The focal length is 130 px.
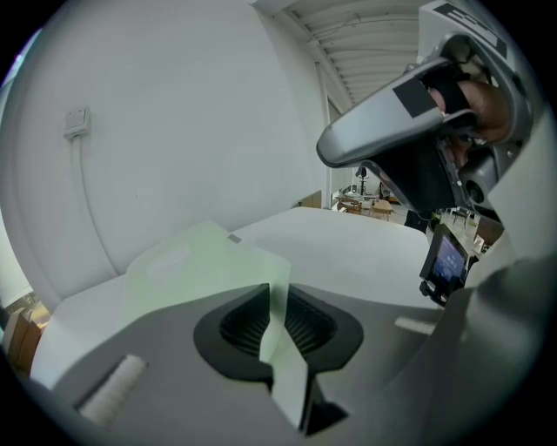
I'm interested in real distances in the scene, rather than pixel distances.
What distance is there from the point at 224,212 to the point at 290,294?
0.53 meters

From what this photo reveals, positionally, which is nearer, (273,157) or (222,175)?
(222,175)

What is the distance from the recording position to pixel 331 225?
476mm

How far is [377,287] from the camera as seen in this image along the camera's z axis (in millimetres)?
197

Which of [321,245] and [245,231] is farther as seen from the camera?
[245,231]

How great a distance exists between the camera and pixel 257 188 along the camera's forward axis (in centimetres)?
68.0

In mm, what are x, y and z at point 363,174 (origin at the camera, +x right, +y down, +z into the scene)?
(1971, -1044, 2545)

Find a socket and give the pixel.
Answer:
[77, 123]

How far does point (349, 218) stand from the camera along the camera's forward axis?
20.83 inches

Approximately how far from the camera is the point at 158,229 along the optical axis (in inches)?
14.23

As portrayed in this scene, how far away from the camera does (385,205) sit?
2685mm

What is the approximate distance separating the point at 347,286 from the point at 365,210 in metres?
3.51

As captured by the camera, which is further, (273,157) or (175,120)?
(273,157)

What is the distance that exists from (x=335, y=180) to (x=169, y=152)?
2.74 meters

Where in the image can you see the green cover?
[191, 270]

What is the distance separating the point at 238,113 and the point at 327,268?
71.7 cm

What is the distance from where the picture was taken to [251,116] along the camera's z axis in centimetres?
56.3

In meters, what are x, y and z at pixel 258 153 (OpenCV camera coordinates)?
(-0.090, -0.357, 0.648)

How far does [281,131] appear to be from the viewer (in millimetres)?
754
